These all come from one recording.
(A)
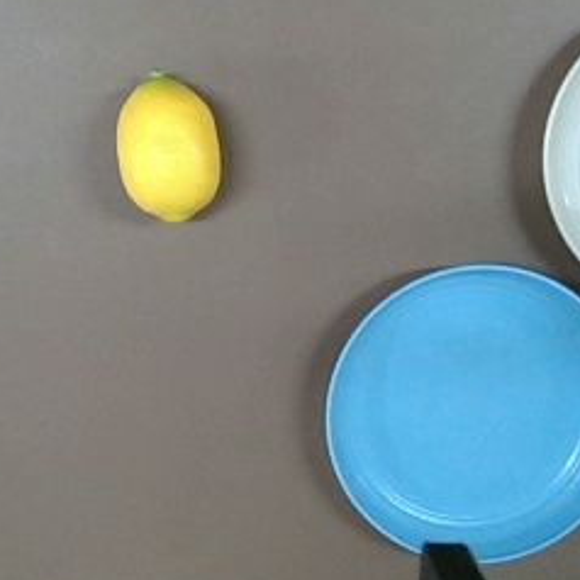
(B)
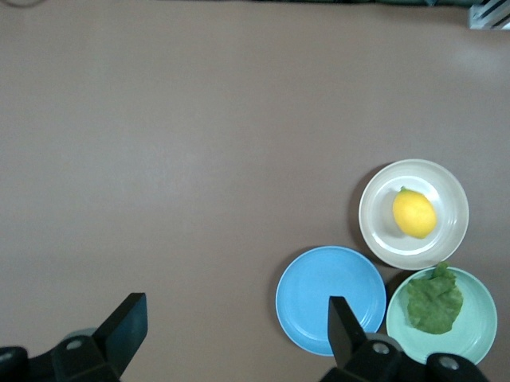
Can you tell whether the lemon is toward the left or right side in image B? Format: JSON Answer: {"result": "right"}
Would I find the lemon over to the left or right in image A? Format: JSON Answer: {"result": "left"}
